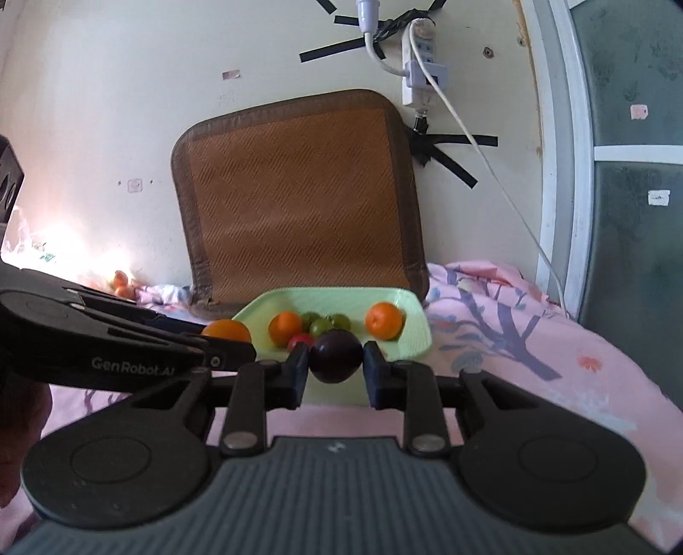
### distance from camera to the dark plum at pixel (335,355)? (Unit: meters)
Approximately 0.13m

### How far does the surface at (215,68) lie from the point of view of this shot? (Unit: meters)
Approximately 0.43m

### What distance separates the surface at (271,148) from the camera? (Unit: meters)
Approximately 0.45m

